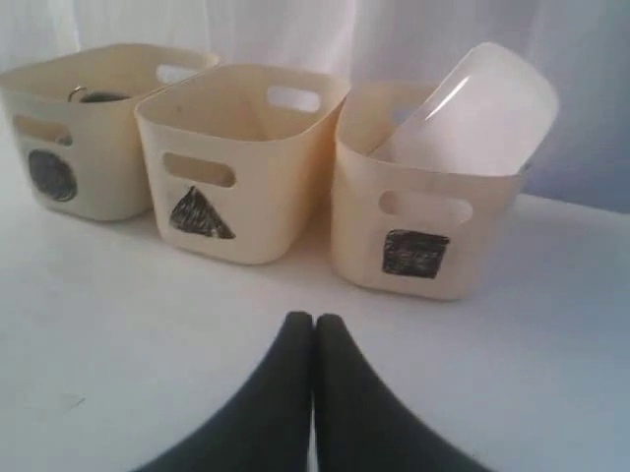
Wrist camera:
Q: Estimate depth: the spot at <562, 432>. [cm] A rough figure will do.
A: 37 cm
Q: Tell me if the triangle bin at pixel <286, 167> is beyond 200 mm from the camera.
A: Yes
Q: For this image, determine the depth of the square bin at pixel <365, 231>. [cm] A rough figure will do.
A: 46 cm
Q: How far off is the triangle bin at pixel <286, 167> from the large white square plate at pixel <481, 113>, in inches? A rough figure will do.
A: 9 in
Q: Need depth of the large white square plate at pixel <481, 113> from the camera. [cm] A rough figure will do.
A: 52 cm
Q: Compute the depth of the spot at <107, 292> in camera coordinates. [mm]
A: 463 mm
